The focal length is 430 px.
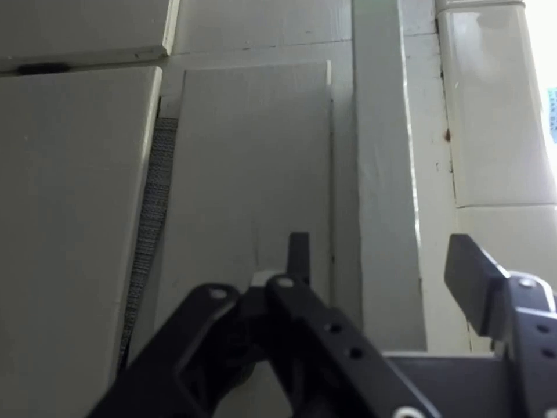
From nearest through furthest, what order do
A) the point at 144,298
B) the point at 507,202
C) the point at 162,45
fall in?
1. the point at 507,202
2. the point at 144,298
3. the point at 162,45

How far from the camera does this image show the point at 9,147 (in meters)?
0.356

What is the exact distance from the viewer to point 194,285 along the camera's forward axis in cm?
29.6

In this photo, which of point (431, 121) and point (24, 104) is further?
point (24, 104)

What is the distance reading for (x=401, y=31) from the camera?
0.538 feet

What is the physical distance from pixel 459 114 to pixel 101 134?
0.267 m

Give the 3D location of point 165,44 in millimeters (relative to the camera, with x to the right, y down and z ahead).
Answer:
(-92, -134, 352)

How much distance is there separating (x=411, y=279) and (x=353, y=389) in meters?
0.066

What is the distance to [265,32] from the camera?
0.352 m

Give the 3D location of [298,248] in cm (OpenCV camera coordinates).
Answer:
(0.7, 1.4, 14.7)

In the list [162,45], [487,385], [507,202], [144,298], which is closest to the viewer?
[487,385]

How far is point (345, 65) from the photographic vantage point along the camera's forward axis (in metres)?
0.325

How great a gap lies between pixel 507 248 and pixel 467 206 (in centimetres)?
3.5

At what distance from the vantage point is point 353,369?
0.264ft

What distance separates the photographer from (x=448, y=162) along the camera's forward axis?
0.282 metres

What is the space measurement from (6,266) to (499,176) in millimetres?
352

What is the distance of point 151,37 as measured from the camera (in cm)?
35.4

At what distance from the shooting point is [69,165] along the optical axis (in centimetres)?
34.0

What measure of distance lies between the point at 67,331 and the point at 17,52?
24.4 centimetres

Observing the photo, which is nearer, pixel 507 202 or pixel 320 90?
pixel 507 202

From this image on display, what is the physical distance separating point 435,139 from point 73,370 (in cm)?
29.0

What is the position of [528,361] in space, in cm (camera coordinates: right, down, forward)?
(5.0, 3.0, 8.2)
